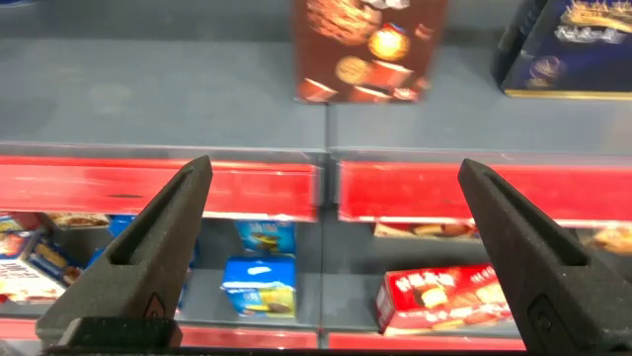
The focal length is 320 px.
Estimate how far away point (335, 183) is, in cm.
22.6
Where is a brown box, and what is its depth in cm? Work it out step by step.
Location: (364, 50)
Edges: (295, 51), (434, 51)
Apparent size = 434 - 295 = 139 px
Physical size ≈ 9.2 cm
Distance = focal length × physical size / apparent size = 320 × 9.2 / 139 = 21.2 cm
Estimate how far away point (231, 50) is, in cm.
29.0
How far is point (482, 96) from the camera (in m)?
0.248
